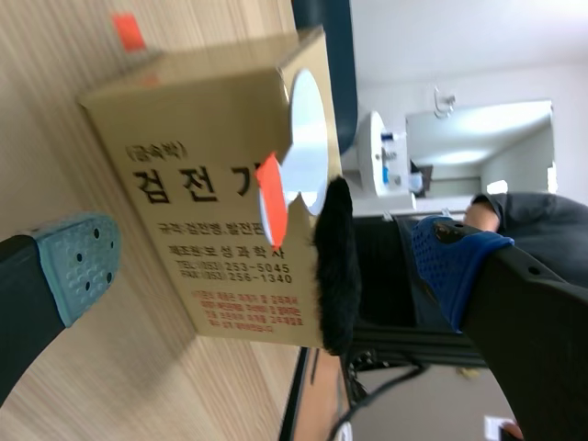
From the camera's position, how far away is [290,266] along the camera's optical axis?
188 millimetres

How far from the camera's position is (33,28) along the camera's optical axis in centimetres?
15.2

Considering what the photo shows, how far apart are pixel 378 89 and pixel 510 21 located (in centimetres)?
96.1

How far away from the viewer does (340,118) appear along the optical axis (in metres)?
0.651

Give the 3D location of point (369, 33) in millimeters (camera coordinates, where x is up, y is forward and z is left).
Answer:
(990, 1908, -377)

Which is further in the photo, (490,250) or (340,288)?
(340,288)

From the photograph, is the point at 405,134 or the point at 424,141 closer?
the point at 405,134

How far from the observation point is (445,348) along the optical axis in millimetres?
825

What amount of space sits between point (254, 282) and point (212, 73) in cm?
11.2

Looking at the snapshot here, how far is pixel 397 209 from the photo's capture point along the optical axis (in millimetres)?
2385

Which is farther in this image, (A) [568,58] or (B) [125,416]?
(A) [568,58]

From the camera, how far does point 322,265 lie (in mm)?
186

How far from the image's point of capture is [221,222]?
183mm

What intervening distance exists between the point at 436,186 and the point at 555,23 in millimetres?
1548

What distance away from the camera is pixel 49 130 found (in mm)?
157

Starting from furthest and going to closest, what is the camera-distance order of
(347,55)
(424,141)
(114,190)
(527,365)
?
(424,141), (347,55), (114,190), (527,365)

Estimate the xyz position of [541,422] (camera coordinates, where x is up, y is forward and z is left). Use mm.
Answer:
(-39, 68, -47)

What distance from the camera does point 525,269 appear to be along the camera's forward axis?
75 mm

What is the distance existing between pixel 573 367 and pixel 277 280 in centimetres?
14.9

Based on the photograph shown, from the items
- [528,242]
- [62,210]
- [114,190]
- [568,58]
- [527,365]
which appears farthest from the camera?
[568,58]

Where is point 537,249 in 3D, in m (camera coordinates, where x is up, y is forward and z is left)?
(-0.089, 1.028, -0.687)

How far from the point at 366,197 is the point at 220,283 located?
233.3 cm

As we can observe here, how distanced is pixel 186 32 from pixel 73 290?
230 mm
